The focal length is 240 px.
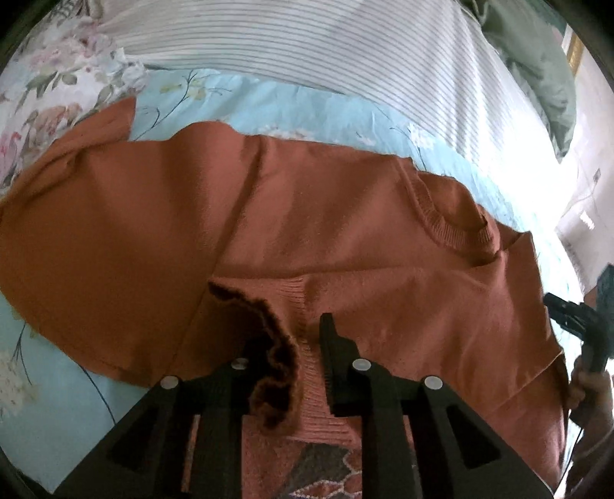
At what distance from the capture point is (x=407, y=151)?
0.28 metres

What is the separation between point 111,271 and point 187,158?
92mm

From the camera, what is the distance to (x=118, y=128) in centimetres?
14.9

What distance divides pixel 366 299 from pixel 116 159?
22.1 centimetres

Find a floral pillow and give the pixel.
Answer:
(58, 77)

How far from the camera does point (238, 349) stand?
0.11 metres

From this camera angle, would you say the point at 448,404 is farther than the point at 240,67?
No

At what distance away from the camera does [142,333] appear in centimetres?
9.8

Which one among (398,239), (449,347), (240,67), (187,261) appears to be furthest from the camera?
(240,67)

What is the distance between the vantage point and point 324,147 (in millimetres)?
208

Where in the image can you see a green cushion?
(537,58)

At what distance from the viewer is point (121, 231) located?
117 millimetres

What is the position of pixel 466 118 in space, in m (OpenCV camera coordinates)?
(0.299, -0.255, 0.297)

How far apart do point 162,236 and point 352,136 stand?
0.23 meters

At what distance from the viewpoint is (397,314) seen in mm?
146

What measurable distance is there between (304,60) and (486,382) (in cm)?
43.4

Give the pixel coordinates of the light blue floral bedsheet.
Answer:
(58,384)

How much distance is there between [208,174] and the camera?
0.14 metres

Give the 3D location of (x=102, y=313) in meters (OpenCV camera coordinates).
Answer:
(-0.112, 0.031, 0.095)

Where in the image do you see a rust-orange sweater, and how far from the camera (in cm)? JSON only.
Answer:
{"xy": [307, 211], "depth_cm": 16.6}

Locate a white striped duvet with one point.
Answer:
(307, 50)

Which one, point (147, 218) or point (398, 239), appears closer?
point (147, 218)
